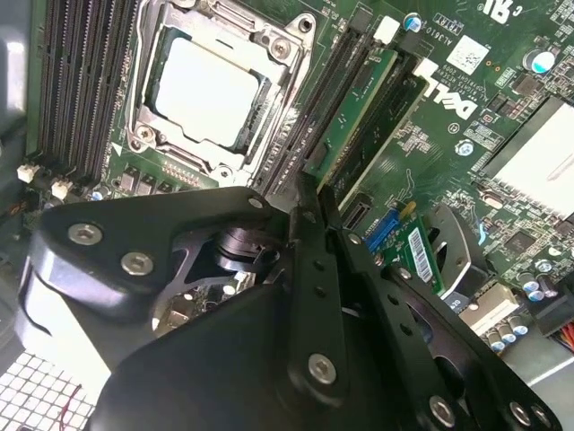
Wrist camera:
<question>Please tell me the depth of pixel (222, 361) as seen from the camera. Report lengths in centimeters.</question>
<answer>About 6.6 cm</answer>
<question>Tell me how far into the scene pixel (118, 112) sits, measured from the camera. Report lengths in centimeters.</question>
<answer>About 18.7 cm</answer>
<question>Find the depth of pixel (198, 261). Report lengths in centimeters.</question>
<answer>About 10.7 cm</answer>
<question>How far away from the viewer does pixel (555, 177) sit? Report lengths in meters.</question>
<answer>About 0.159 m</answer>
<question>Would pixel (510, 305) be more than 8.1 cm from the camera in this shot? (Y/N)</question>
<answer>Y</answer>
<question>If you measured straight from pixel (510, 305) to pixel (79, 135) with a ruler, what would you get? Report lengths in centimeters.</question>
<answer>About 25.8 cm</answer>
